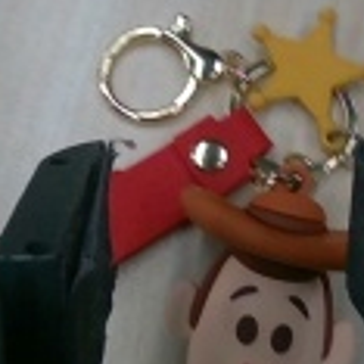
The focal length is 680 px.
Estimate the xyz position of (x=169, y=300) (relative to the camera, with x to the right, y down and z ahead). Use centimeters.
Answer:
(-0.3, 2.5, 14.5)

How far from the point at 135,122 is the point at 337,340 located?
6.5cm

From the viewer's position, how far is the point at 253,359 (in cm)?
12.2

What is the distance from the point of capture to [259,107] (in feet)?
0.51

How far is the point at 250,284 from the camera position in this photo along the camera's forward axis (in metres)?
0.12

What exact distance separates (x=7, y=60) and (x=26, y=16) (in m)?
0.01

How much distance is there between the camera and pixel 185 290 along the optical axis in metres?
0.14

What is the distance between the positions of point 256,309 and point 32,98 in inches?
2.91

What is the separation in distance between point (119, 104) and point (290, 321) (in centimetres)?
6.4

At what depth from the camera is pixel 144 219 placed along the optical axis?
145 mm

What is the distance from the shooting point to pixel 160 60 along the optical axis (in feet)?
0.53

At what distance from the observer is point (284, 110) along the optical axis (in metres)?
0.16

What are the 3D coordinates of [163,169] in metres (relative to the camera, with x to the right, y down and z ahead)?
(-0.004, -0.003, 0.147)

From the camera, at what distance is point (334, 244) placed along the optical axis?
12.0 centimetres

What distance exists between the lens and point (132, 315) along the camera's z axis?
0.477 feet

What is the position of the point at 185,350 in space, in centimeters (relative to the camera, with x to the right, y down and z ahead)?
(0.1, 3.5, 14.4)
